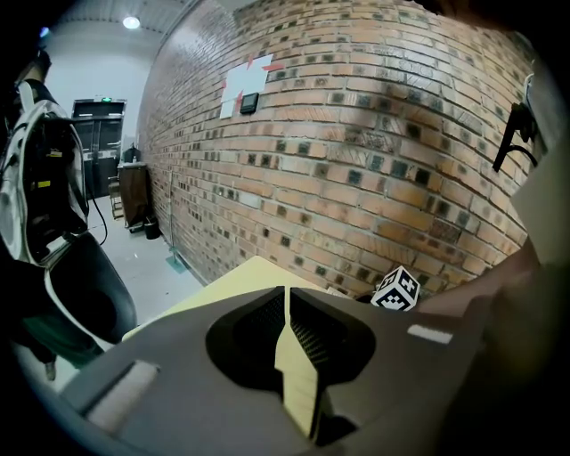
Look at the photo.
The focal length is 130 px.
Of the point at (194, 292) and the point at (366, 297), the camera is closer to the point at (366, 297).
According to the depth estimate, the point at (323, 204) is 0.442 m from the camera.
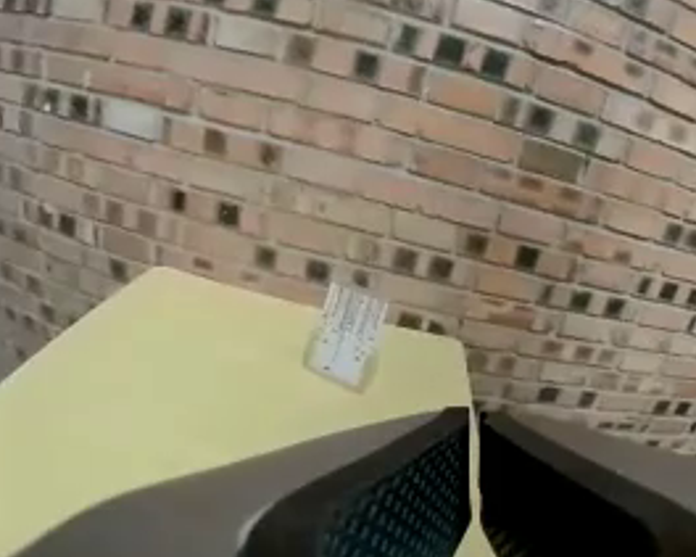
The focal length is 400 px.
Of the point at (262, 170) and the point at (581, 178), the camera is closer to the point at (581, 178).
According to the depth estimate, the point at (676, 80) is 0.468 m from the camera.
